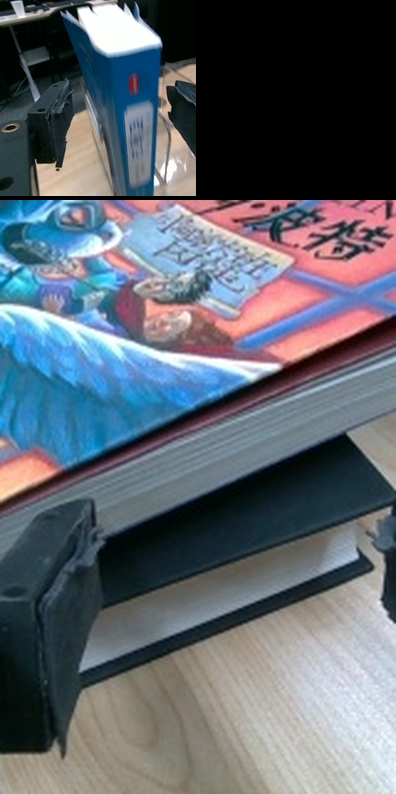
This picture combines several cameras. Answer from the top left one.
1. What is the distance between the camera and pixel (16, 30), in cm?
161.5 centimeters.
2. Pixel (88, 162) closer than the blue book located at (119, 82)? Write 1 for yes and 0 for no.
0
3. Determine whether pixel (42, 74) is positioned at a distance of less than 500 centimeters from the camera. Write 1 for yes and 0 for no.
1
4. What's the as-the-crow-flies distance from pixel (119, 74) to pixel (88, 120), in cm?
33.2 centimeters.
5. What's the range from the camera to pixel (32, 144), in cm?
7.3 centimeters.
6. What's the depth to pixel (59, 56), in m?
1.471 meters.
